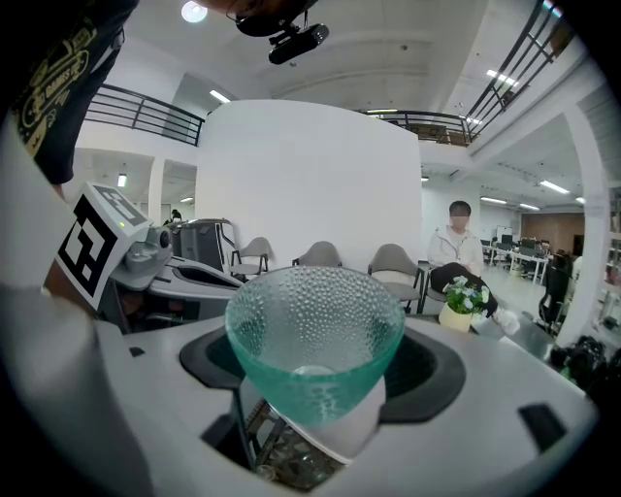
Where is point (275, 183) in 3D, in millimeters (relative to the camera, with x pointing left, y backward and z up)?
(527, -1843, 824)

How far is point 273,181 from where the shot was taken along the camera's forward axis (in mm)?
1847

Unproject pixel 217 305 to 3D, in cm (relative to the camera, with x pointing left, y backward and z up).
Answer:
(8.5, -11.1, -5.3)

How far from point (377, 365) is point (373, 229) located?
1560mm

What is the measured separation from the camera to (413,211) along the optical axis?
1325 mm

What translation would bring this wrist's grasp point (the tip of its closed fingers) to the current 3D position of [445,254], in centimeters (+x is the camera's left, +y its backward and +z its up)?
(-115.8, -92.5, -2.9)

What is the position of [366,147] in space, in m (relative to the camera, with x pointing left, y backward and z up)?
(-0.573, -1.397, 1.089)

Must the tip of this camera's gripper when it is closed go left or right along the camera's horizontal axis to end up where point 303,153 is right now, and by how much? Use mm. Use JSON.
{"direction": "left", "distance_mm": 133}

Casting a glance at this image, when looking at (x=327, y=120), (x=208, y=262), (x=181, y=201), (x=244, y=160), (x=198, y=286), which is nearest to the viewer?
(x=198, y=286)

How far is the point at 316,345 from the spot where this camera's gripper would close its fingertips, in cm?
3.0

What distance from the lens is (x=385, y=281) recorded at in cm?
147.1

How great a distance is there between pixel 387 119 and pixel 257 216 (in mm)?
3914

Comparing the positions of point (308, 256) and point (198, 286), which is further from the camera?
point (308, 256)

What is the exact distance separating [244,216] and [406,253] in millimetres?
2210

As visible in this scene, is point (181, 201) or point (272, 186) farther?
point (181, 201)

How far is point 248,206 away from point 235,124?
166.3 cm

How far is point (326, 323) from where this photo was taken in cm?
10.5

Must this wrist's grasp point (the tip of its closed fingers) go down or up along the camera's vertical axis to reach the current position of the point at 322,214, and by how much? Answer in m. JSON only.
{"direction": "up", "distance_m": 0.416}

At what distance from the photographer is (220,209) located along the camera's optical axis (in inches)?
90.37

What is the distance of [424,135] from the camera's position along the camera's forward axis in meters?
2.569

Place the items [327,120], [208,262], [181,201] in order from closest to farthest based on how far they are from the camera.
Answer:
[327,120] → [208,262] → [181,201]

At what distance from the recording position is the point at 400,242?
1.407 m

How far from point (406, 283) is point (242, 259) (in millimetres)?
2184

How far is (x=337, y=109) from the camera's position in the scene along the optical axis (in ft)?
4.677

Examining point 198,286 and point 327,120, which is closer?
point 198,286

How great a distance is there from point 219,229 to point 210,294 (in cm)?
204.4

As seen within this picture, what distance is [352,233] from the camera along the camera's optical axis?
157.3cm
